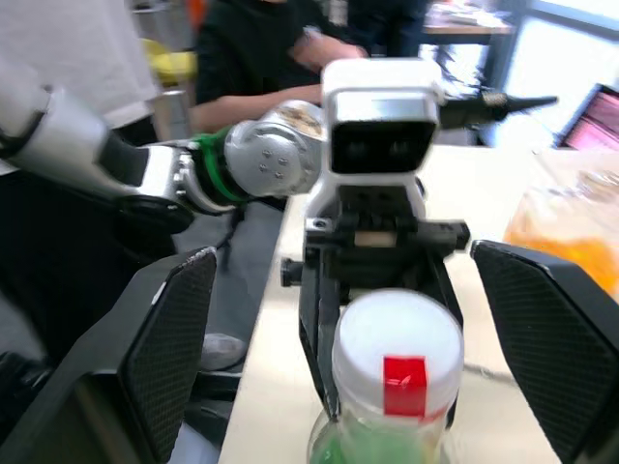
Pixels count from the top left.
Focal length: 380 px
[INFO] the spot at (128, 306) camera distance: 7 cm
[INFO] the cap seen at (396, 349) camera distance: 9 cm
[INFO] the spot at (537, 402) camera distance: 8 cm
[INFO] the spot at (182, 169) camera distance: 30 cm
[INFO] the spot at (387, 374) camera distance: 9 cm
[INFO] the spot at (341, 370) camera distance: 9 cm
